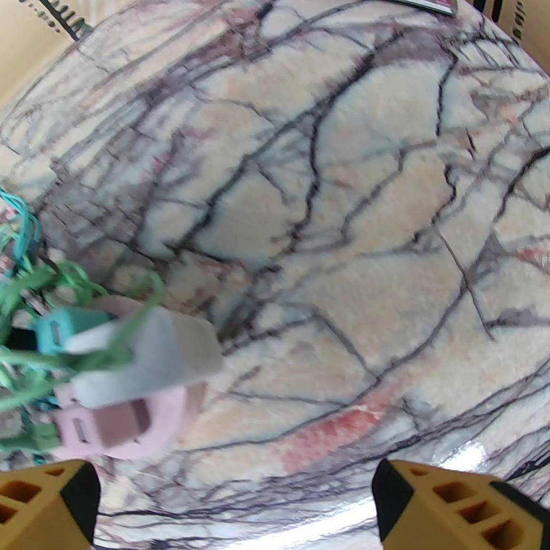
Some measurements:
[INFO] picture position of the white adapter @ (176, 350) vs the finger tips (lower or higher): higher
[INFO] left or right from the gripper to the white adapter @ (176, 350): left
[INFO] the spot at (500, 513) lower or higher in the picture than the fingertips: lower
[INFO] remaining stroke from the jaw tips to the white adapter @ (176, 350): 5 centimeters
